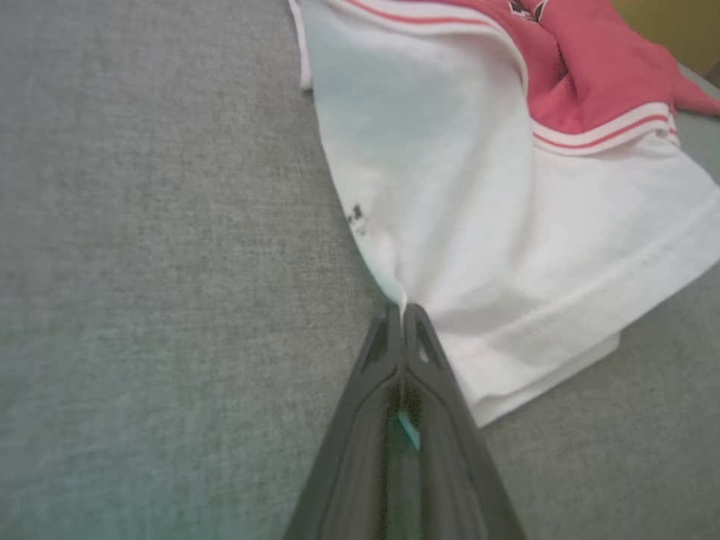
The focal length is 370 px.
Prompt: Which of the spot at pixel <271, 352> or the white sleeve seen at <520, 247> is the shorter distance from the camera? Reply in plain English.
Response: Pretty sure it's the spot at pixel <271, 352>.

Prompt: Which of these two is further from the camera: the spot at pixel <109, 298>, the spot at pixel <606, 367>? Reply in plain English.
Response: The spot at pixel <606, 367>, by depth.

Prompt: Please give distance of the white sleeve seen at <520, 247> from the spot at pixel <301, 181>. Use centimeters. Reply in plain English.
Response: About 6.6 cm apart.

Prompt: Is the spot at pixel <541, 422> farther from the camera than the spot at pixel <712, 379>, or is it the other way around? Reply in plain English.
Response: I think the spot at pixel <712, 379>.

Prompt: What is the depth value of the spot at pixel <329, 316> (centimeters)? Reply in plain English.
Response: 8.9 cm, roughly.

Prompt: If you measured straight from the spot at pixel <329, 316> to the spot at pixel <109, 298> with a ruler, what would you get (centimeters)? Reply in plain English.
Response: That's roughly 4.5 cm.

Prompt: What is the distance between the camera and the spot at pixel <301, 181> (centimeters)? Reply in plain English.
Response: Somewhere near 10.5 cm.

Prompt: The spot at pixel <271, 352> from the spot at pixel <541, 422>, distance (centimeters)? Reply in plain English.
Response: It's about 7.3 cm.

